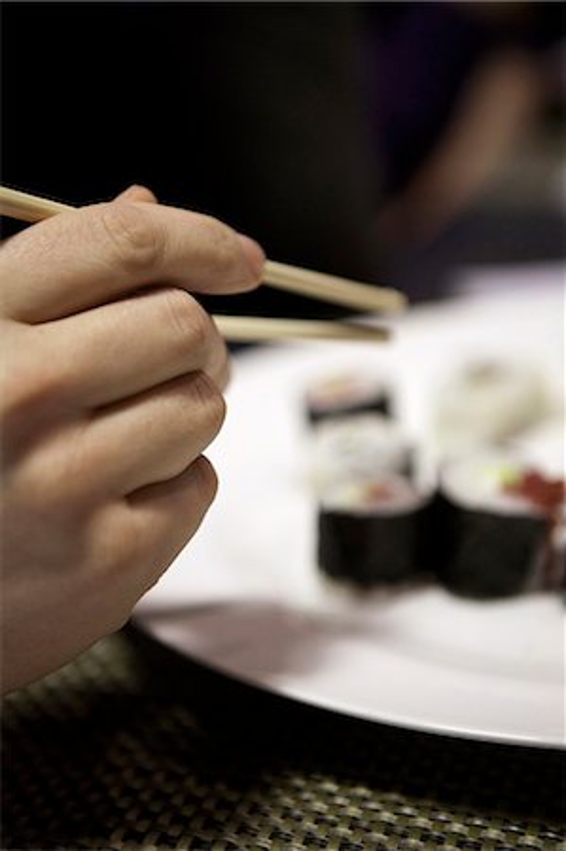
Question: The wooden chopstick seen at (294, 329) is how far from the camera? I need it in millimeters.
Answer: 558

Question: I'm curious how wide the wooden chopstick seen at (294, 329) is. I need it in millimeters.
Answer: 6

